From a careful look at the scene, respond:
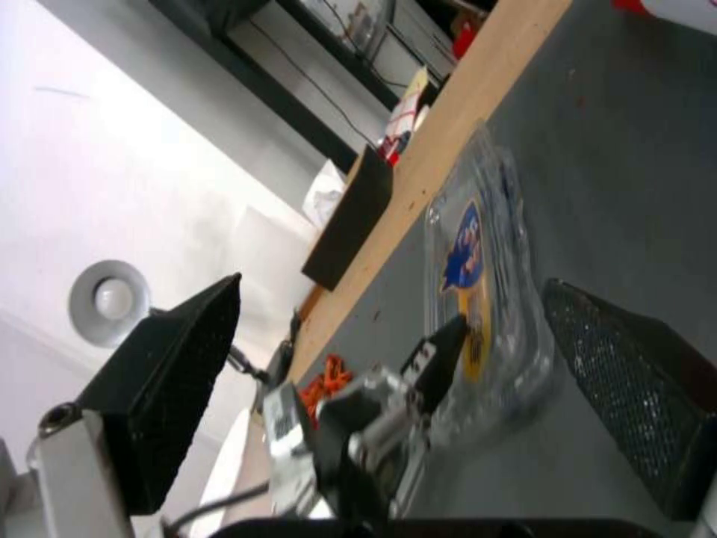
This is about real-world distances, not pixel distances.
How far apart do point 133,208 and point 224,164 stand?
0.896ft

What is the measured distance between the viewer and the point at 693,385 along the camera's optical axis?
0.07m

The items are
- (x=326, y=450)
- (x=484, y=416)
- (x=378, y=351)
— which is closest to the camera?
(x=326, y=450)

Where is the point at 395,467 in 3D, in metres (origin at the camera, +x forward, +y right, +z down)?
(0.223, 0.022, 0.091)

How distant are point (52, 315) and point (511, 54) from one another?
1.34 meters

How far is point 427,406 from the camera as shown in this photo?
23.8 centimetres

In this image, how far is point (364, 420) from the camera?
0.677 ft

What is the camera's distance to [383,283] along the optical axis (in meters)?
0.55

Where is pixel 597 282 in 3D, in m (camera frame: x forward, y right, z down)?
(0.224, 0.148, 0.006)

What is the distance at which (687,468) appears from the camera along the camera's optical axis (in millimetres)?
69

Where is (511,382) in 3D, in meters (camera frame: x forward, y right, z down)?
(0.242, 0.102, 0.056)

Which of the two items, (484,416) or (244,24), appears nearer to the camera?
(484,416)

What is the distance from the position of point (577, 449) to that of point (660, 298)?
74 millimetres

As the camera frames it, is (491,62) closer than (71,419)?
No

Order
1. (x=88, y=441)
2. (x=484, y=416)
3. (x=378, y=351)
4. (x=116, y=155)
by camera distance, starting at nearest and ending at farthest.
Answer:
1. (x=88, y=441)
2. (x=484, y=416)
3. (x=378, y=351)
4. (x=116, y=155)

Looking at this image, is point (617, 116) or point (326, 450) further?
point (617, 116)

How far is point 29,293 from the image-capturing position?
105.8 cm

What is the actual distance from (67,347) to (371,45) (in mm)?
1437

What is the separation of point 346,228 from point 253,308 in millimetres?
404

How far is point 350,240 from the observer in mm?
734

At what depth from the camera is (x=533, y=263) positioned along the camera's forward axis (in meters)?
0.28

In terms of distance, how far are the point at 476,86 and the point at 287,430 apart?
0.47 meters

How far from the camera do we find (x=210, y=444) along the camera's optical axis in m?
1.34
